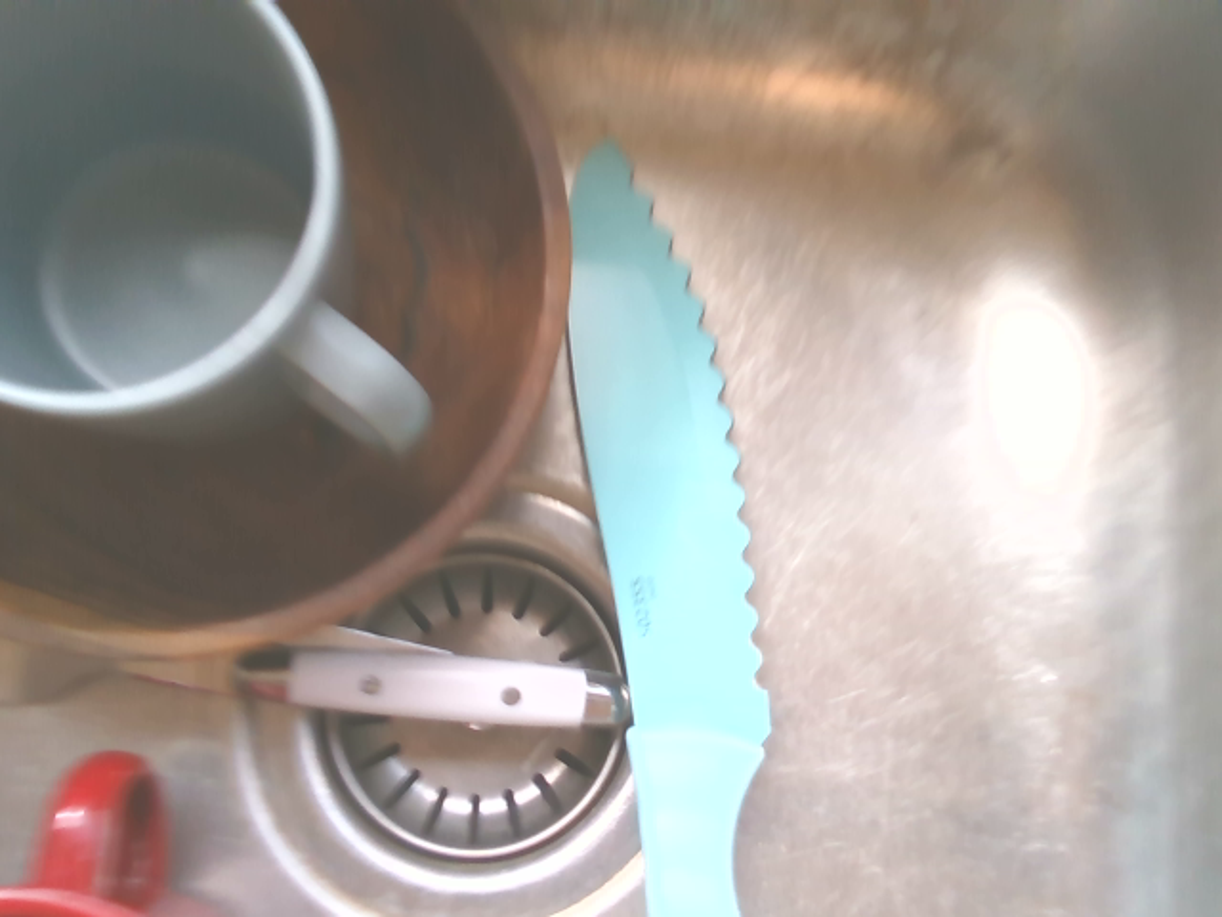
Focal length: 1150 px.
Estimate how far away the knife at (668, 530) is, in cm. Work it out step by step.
Actual span ≈ 3.6 cm
Edges: (603, 540), (739, 520)
Span in the image = sqrt((739 - 603)^2 + (540 - 520)^2) = 137 px
Distance from the camera = focal length * actual span / span in the image = 1150 * 3.6 / 137 = 30.2 cm
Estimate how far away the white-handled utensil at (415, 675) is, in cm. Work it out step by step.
Actual span ≈ 14.0 cm
Edges: (38, 658), (624, 685)
Span in the image = sqrt((624 - 38)^2 + (685 - 658)^2) = 587 px
Distance from the camera = focal length * actual span / span in the image = 1150 * 14.0 / 587 = 27.4 cm
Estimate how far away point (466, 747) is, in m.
0.300
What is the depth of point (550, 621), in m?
0.303
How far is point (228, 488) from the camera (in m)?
0.279
